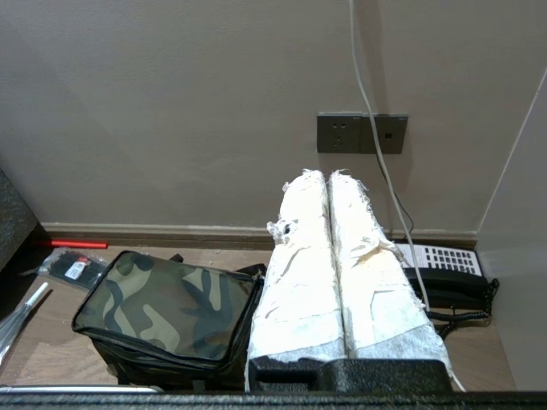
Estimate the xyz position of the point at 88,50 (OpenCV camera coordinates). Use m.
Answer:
(-0.335, -0.280, 0.685)

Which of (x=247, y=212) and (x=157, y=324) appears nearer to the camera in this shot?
(x=157, y=324)

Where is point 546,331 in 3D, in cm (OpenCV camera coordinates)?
(46.4, 21.5, 59.2)

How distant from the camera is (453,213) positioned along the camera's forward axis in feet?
2.788

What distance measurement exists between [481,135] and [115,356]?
80.4cm

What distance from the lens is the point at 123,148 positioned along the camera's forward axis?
2.721 feet

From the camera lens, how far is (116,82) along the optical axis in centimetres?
72.2

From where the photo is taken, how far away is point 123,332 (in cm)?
65.8

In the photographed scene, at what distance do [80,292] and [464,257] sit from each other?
961 millimetres

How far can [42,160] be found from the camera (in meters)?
0.880

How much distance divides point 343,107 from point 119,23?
1.378 feet

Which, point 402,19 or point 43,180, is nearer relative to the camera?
point 402,19

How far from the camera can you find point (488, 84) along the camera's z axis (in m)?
0.635

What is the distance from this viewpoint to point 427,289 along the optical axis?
803 mm

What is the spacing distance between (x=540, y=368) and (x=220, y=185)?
0.726 metres

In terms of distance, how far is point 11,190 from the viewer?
2.981ft

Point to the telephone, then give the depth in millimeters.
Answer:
[444, 267], 845 millimeters

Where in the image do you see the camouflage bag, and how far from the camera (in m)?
[167,308], 0.688 m

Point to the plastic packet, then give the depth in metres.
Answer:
[76,267], 0.996 metres
